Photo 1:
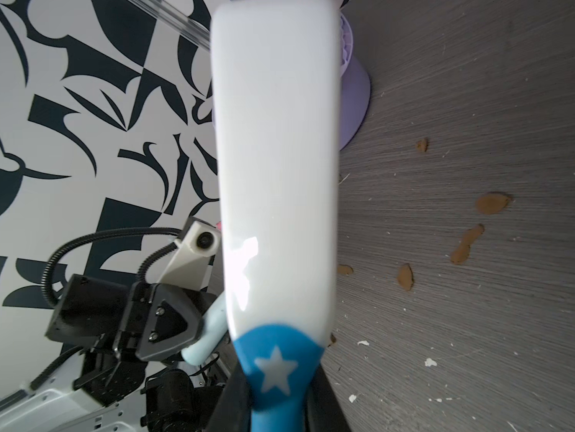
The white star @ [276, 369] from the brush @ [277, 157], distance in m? 0.050
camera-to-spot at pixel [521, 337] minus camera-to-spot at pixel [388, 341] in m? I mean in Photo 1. -0.082
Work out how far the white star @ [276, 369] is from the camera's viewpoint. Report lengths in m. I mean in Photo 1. 0.066
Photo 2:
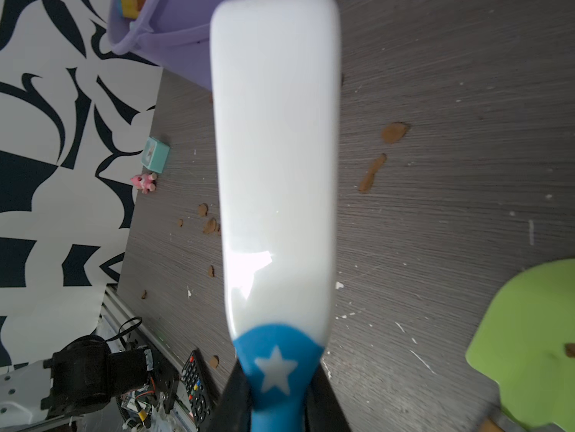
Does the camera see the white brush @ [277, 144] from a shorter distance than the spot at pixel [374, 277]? Yes.
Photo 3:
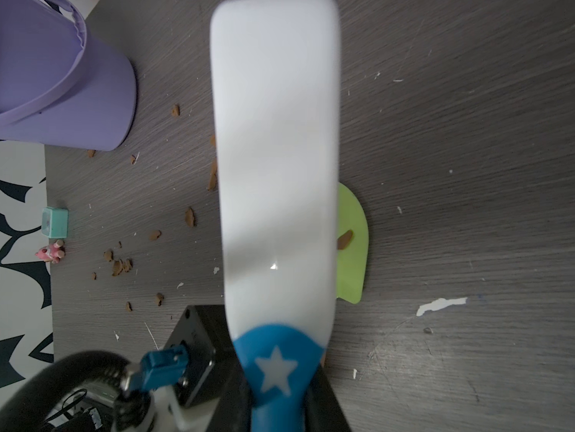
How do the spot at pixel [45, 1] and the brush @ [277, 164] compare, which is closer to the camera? brush @ [277, 164]
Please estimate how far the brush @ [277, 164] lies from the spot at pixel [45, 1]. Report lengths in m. 0.484
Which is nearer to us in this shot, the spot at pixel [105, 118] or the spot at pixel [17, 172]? spot at pixel [105, 118]
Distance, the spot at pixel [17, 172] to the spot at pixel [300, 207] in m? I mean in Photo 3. 0.861
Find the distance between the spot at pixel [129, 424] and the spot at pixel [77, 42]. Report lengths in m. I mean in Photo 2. 0.737
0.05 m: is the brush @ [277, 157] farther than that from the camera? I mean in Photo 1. Yes.
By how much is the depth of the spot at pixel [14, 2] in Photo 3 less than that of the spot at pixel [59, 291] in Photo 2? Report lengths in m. 0.311
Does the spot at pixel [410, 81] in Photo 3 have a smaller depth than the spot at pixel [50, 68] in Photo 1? Yes.
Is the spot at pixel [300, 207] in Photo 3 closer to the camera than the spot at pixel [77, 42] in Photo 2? Yes.
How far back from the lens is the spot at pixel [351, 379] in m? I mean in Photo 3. 0.225
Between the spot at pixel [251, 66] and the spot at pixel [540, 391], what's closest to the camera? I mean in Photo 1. spot at pixel [251, 66]
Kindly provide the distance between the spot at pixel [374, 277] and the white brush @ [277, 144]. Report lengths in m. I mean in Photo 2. 0.209
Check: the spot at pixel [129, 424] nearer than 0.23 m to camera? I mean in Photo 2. No.
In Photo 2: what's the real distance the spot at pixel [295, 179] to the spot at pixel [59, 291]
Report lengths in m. 0.767
